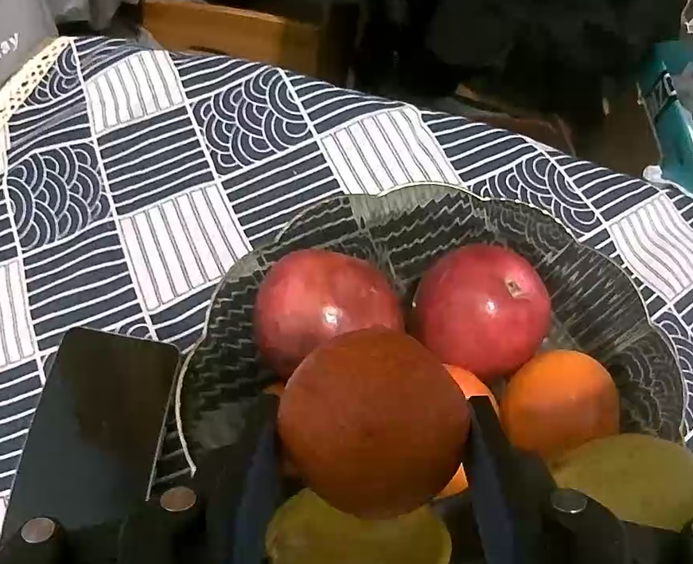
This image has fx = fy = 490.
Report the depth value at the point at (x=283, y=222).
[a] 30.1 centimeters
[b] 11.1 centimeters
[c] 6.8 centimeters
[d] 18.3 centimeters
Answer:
[a] 30.1 centimeters
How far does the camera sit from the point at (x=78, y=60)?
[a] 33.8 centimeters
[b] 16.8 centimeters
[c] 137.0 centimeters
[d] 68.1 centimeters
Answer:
[a] 33.8 centimeters
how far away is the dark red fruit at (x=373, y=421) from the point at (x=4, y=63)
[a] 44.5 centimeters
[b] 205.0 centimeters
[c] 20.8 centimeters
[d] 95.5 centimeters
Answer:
[a] 44.5 centimeters
